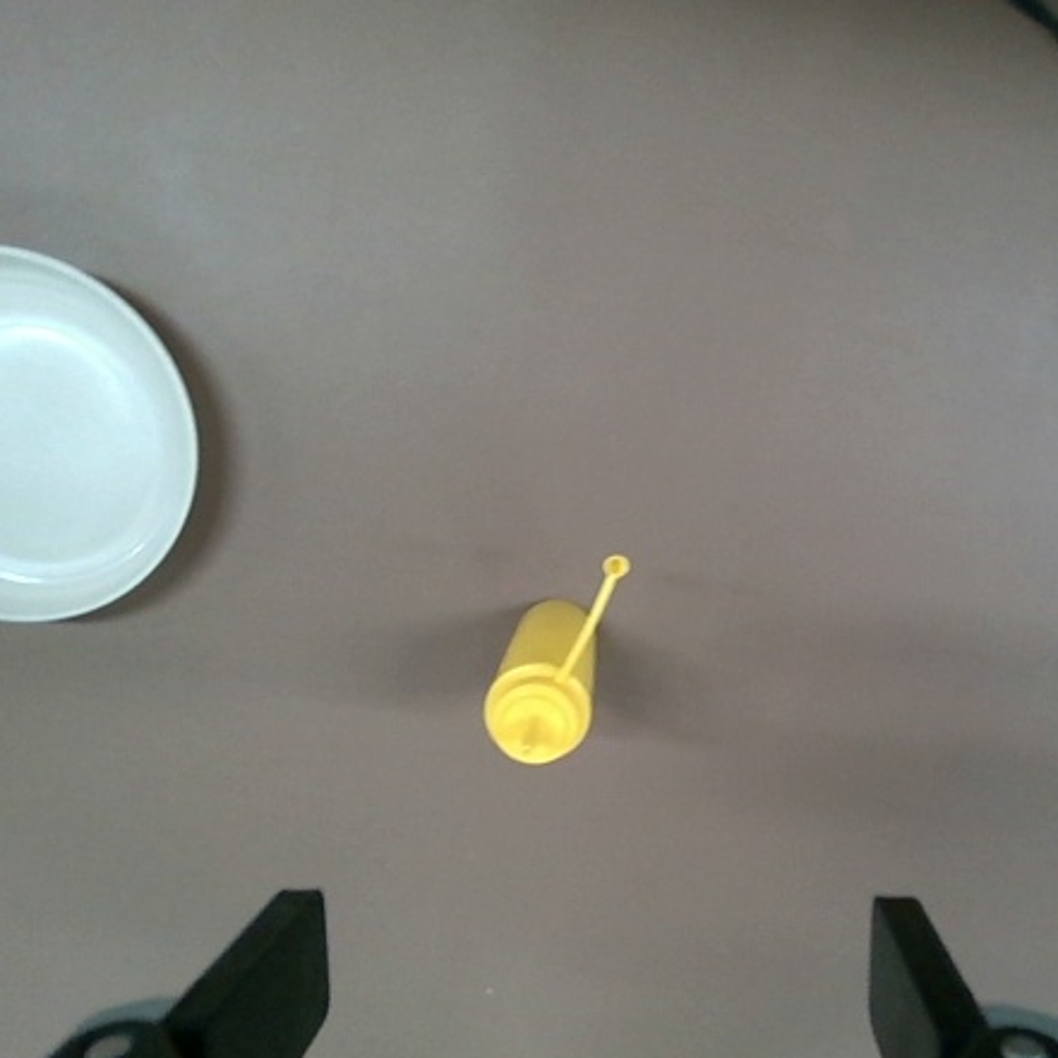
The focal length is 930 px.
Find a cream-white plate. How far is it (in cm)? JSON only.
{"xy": [46, 437], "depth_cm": 51.2}
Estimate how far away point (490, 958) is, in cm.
60.0
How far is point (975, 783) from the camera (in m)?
0.595
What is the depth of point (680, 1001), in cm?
61.5
